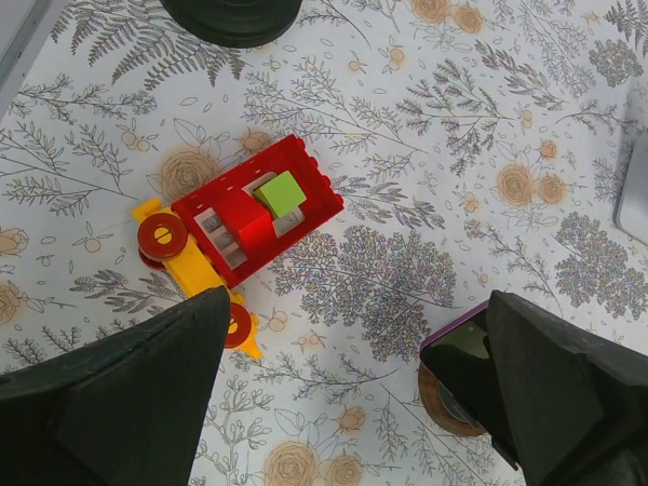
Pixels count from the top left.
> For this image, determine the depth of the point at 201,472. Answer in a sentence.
The z-distance from the camera to the point at 201,472 is 32.0 centimetres.
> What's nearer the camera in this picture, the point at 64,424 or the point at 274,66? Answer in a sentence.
Comparing the point at 64,424 with the point at 274,66, the nearer to the camera is the point at 64,424.
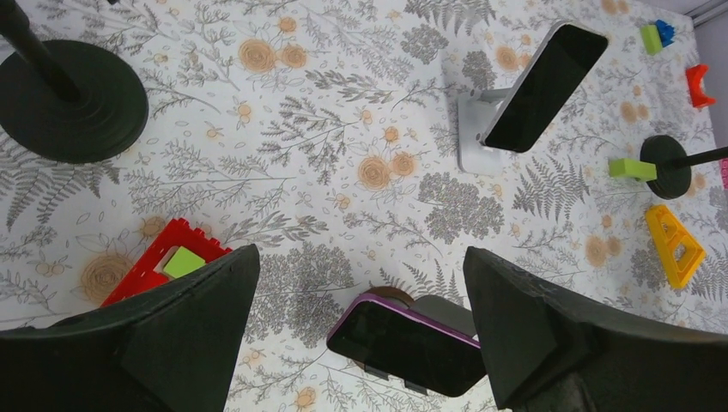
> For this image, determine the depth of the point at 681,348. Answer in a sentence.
The z-distance from the camera to the point at 681,348 is 4.8 centimetres.
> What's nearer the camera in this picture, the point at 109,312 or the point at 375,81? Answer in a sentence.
Comparing the point at 109,312 with the point at 375,81, the nearer to the camera is the point at 109,312.
